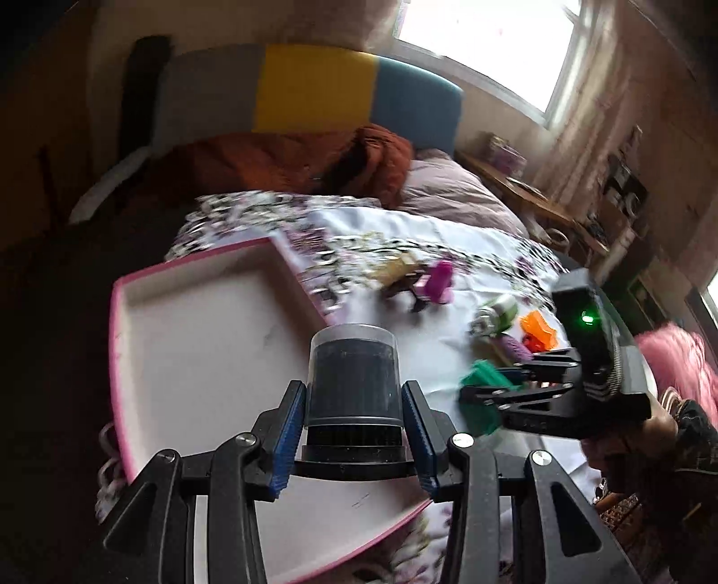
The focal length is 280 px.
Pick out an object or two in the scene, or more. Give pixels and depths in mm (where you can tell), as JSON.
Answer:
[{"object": "clear cap", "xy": [352, 373]}, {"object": "pink-rimmed white tray", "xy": [188, 341], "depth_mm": 221}, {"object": "green spool", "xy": [483, 382], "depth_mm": 231}]

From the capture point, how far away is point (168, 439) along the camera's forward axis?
0.160 metres

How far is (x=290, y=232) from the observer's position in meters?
0.369

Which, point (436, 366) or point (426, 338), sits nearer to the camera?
point (436, 366)

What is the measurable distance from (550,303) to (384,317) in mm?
365

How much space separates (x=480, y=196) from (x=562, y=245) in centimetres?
68.3

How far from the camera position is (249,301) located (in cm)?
26.6

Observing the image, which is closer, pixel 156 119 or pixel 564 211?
pixel 156 119

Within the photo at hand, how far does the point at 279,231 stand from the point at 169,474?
0.354 m

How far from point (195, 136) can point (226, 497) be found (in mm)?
997

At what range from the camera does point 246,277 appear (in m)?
0.287

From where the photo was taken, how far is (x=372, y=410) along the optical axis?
0.094m

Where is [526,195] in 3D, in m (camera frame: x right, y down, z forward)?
(0.718, -0.489, 0.905)

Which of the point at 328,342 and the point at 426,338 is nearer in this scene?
the point at 328,342

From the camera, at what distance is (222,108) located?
62.7cm

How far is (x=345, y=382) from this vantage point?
101 millimetres

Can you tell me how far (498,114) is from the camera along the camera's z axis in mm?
1048

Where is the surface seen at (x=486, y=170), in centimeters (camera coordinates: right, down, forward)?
(58.8, -63.0, 99.5)
